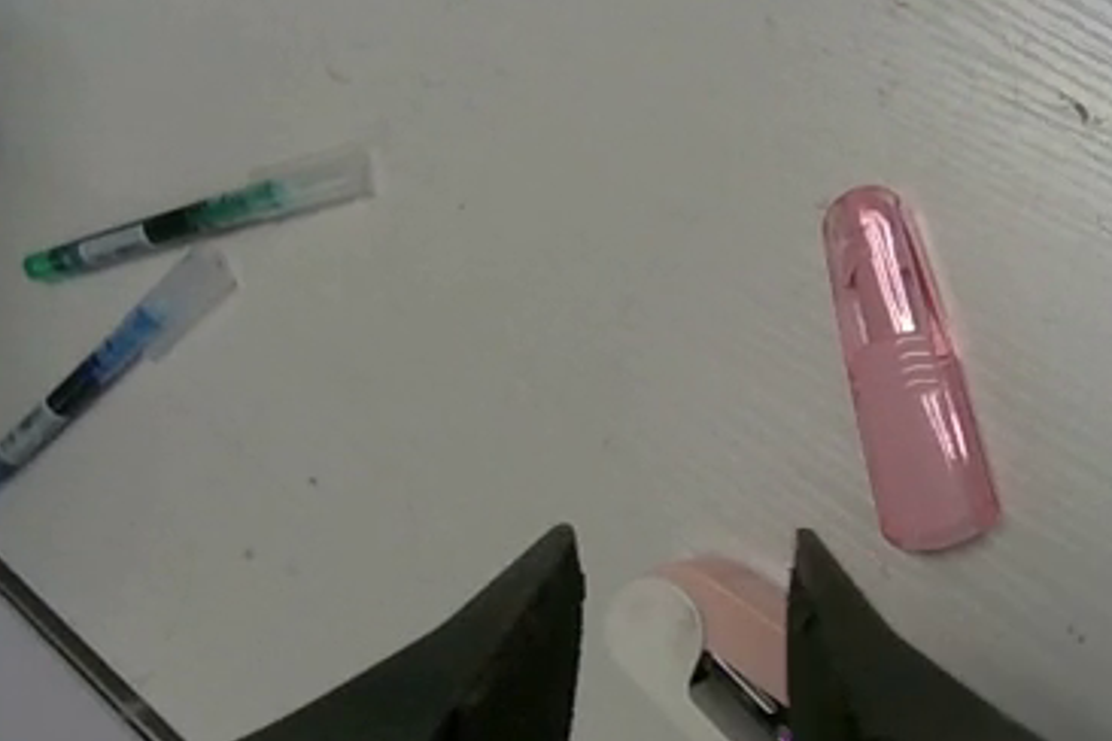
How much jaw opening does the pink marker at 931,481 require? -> Something like 1.0 in.
